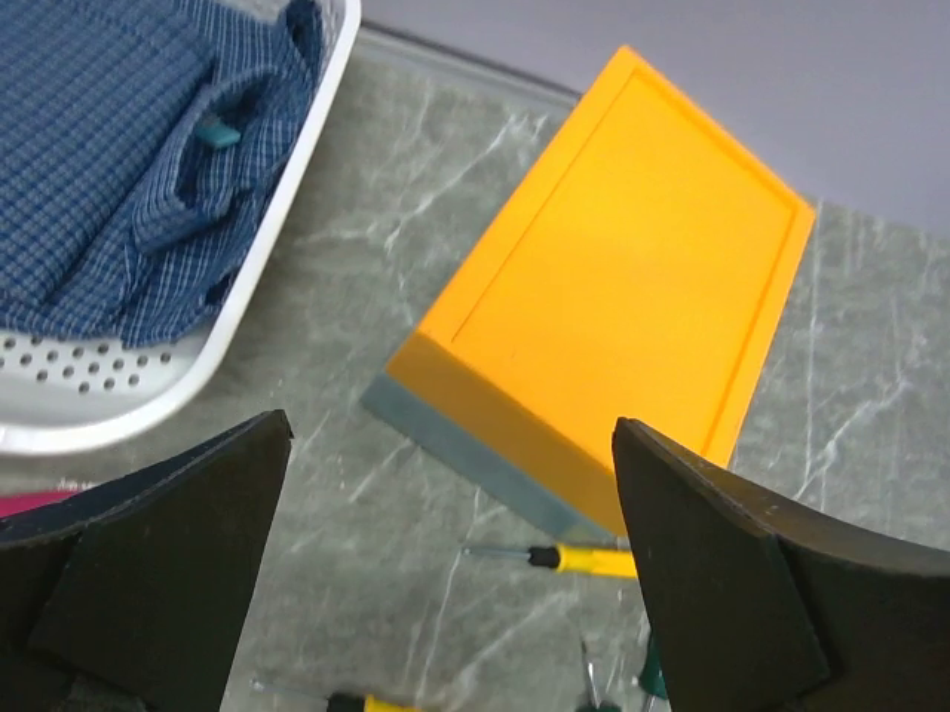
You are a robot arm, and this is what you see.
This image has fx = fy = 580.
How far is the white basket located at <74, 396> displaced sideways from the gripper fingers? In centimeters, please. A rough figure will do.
21 centimeters left or so.
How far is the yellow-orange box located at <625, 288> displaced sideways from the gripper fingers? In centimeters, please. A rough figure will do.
8 centimeters right or so.
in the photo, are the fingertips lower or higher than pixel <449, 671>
The fingertips are higher in the photo.
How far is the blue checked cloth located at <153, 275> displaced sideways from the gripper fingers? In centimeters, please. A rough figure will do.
18 centimeters left or so.
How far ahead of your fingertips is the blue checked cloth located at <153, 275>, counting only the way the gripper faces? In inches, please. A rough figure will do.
6 inches in the pointing direction.
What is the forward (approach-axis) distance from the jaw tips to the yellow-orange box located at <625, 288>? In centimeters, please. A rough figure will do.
Around 13 centimeters forward.
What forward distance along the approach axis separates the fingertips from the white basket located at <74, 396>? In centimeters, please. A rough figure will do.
Around 10 centimeters to go.
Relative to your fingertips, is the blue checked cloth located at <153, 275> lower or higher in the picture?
The blue checked cloth located at <153, 275> is higher in the picture.
